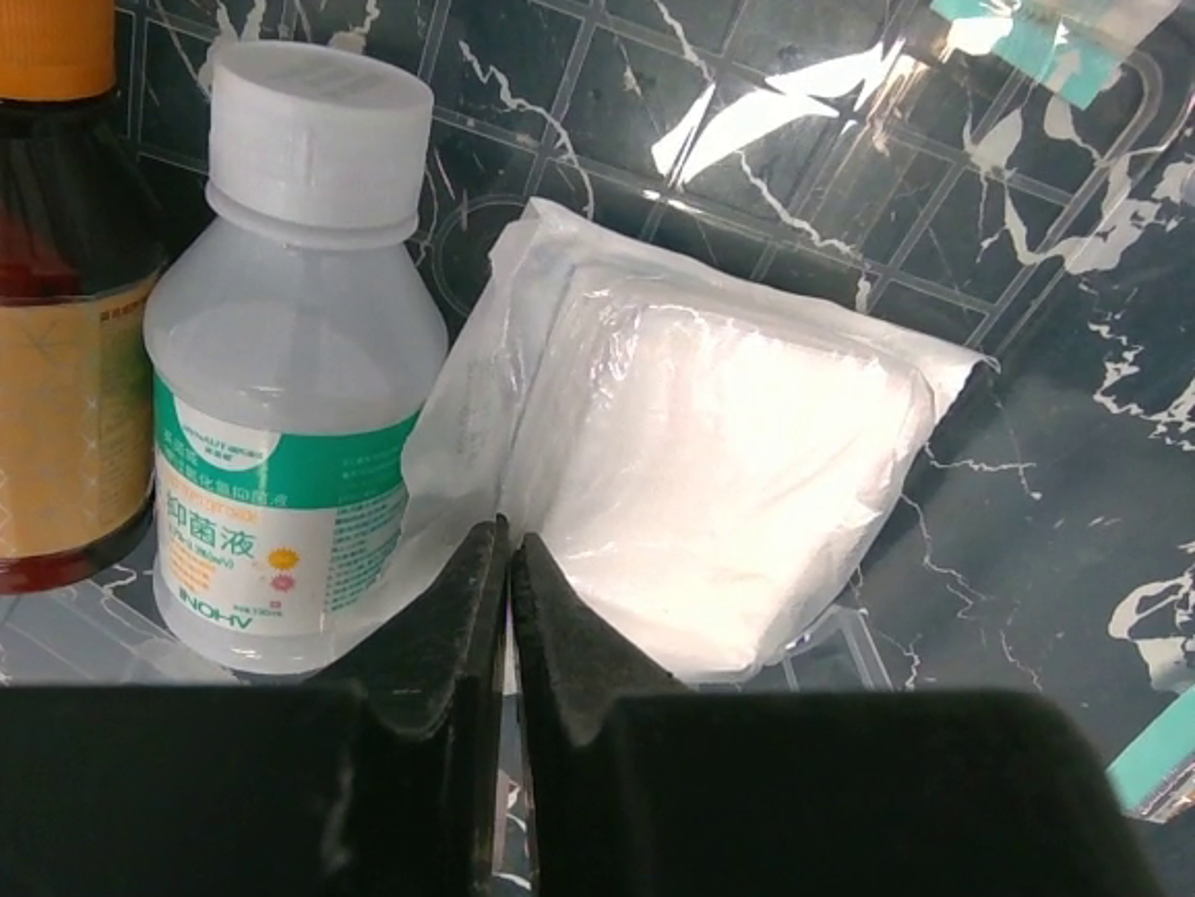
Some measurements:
1. So how long's the white bottle? Tell me briefly.
The longest side of the white bottle is approximately 102 mm.
2. Is the breadth of the white bottle smaller than 18 mm? (yes/no)
No
